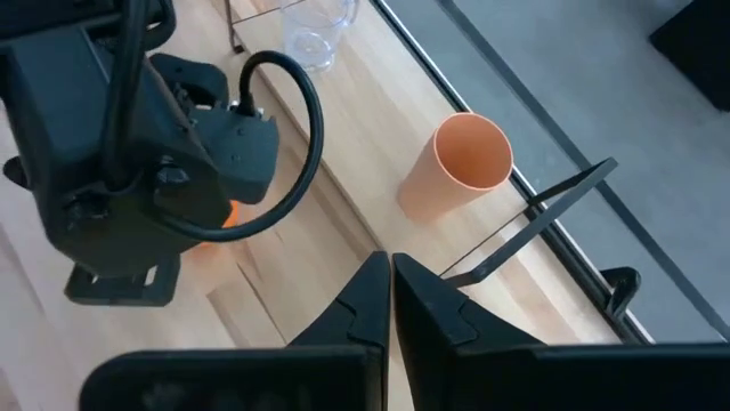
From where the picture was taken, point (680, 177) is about 179 cm away.
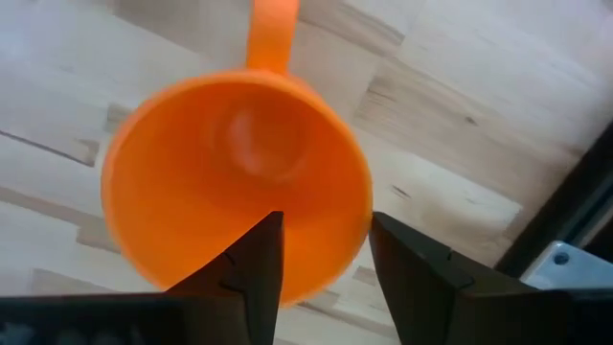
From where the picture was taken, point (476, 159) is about 20 cm away.
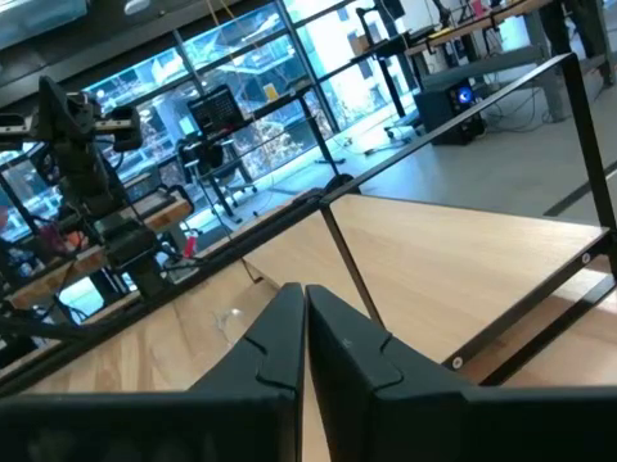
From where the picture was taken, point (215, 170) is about 453 cm away.
